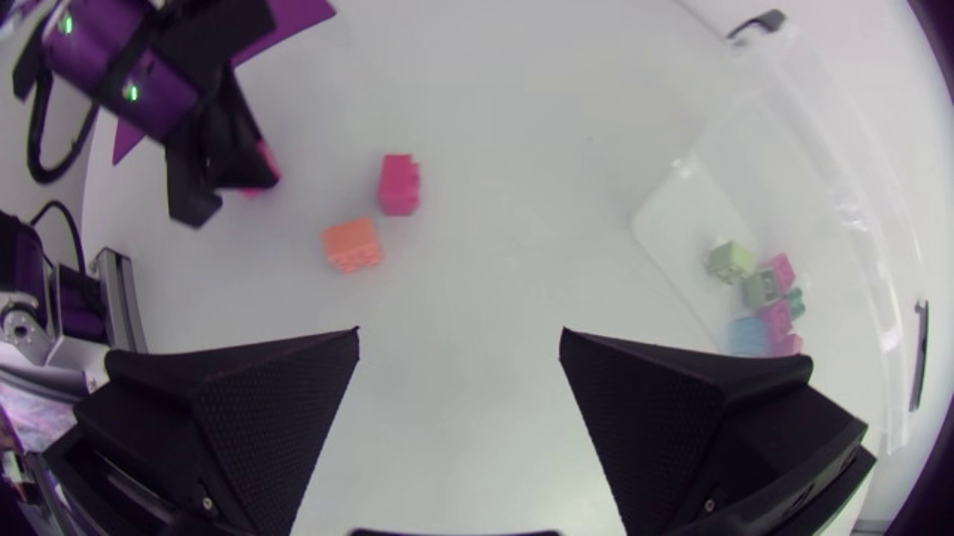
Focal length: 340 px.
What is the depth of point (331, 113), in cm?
26.2
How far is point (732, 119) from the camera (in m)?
0.306
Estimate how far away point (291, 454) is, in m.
0.061
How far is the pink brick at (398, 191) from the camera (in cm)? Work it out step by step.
Actual size ≈ 4.0 cm
Endpoints: (398, 155), (398, 215)
Size in pixels = 215 - 155 = 60 px
Depth = focal length · actual size / size in pixels = 340 · 4.0 / 60 = 22.7 cm
